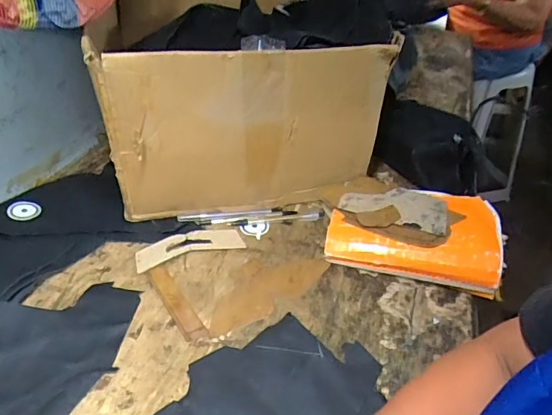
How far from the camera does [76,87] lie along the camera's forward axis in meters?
0.70

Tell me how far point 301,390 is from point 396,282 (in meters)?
0.19

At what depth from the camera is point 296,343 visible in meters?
0.46

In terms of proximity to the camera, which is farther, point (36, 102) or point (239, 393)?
point (36, 102)

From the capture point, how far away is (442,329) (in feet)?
1.59

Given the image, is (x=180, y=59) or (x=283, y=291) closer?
(x=180, y=59)

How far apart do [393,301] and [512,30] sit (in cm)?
117.1

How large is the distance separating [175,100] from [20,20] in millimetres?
158

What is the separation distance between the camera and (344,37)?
35.18 inches

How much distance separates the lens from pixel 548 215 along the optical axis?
5.644 feet

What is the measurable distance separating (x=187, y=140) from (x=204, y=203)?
0.361 ft

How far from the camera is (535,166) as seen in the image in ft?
5.74

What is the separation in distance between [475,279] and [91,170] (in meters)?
0.57

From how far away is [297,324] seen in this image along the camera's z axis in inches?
18.88

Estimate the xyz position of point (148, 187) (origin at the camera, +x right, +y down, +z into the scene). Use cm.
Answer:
(-16.4, -2.6, 56.5)

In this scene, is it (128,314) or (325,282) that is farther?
(325,282)

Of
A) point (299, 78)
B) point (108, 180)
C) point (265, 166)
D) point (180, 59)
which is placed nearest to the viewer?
point (180, 59)

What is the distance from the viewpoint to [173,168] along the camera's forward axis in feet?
1.82

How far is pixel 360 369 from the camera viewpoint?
1.465ft

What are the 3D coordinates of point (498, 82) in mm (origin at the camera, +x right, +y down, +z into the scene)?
(740, -418, 1481)

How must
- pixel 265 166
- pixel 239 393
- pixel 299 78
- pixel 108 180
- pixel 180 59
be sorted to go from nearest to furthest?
pixel 239 393
pixel 180 59
pixel 299 78
pixel 265 166
pixel 108 180

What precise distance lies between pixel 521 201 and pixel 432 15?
87.2cm

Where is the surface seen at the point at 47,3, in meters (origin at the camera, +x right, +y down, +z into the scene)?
(-0.211, -0.188, 0.404)
